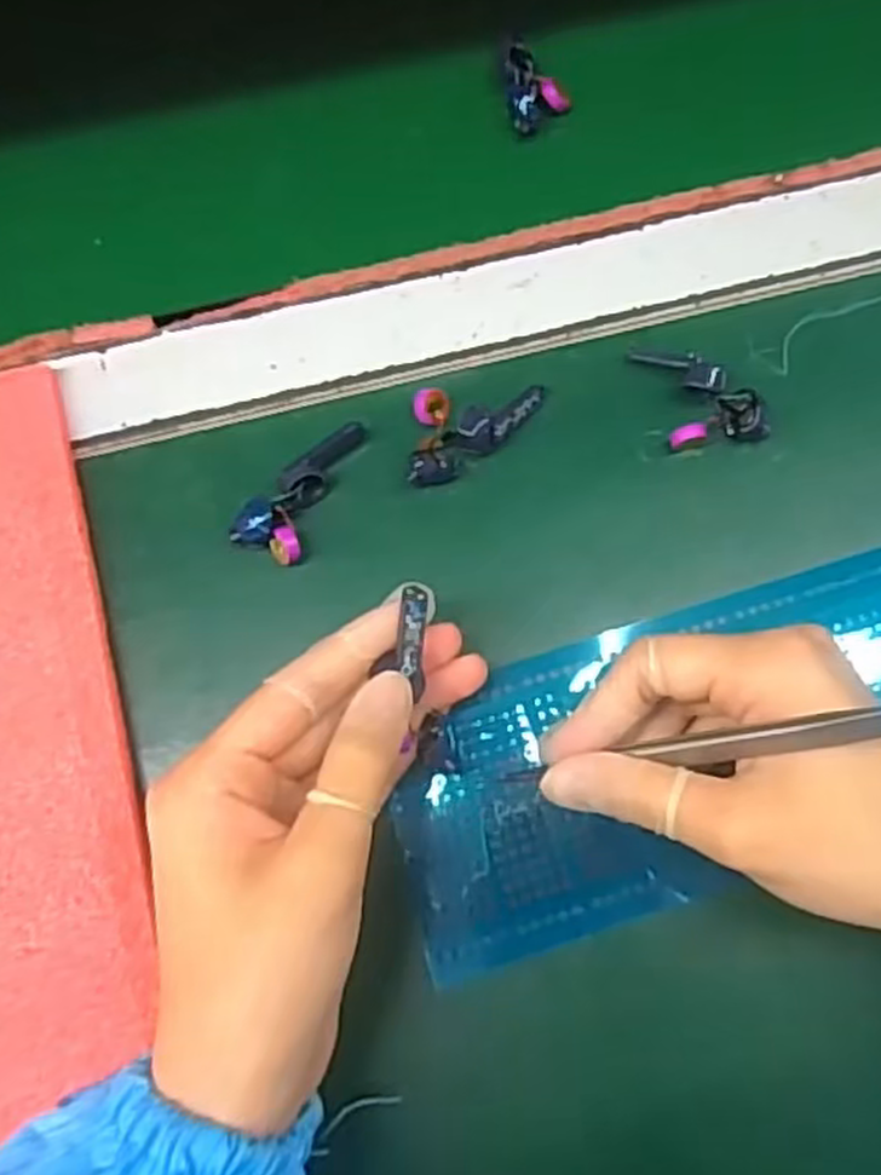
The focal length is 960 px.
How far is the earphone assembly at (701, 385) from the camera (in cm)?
32.7
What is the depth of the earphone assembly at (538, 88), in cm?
35.9
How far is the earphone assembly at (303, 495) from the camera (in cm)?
31.9
